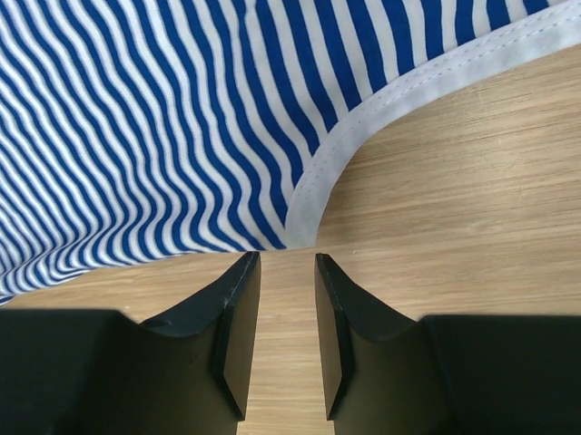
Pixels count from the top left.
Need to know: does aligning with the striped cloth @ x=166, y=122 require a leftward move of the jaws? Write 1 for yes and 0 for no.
1
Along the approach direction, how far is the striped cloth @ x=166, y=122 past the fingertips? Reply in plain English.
For the fingertips to be even with the striped cloth @ x=166, y=122, the arm must advance 1.8 inches.
